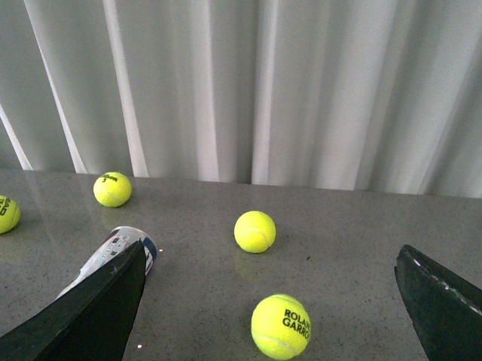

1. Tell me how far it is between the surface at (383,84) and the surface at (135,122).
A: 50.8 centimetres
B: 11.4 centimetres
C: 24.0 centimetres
A: 50.8 centimetres
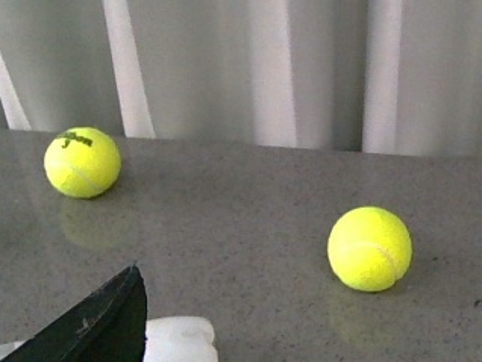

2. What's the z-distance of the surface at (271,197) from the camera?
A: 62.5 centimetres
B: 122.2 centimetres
A: 62.5 centimetres
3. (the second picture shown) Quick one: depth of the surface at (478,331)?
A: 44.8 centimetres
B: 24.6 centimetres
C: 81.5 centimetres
A: 44.8 centimetres
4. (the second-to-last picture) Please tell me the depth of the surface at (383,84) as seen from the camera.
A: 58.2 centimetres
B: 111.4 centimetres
A: 58.2 centimetres
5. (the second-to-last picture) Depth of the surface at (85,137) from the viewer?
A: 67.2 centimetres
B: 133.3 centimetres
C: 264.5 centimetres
A: 67.2 centimetres
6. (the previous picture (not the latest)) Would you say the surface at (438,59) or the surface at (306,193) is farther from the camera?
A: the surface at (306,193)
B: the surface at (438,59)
A: the surface at (306,193)
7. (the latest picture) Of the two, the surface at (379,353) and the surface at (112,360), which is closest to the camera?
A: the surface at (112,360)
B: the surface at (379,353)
A: the surface at (112,360)
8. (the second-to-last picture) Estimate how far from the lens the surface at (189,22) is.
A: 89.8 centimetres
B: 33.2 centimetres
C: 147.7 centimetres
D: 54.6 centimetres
D: 54.6 centimetres
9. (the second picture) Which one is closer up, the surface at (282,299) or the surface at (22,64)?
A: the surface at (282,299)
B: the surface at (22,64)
A: the surface at (282,299)
